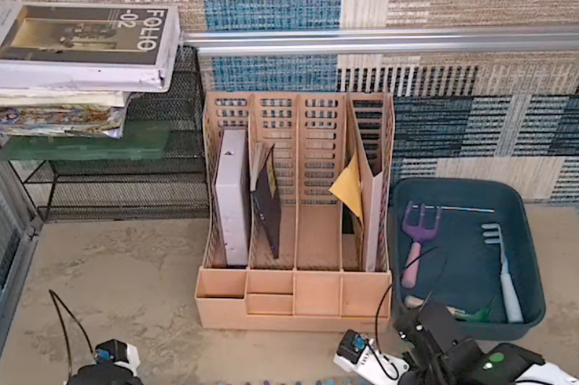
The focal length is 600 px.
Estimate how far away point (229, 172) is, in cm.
100.5
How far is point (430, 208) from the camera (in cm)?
123.2
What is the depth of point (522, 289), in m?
1.08
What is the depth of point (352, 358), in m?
0.76
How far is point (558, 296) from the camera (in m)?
1.10
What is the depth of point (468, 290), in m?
1.10
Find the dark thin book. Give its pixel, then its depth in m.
(266, 190), 1.130 m
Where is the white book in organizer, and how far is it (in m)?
(232, 183), 0.986 m
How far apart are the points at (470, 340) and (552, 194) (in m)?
0.72
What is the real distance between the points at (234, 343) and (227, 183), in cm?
28.1
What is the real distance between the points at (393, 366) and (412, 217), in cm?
53.5
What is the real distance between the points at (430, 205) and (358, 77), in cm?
32.9
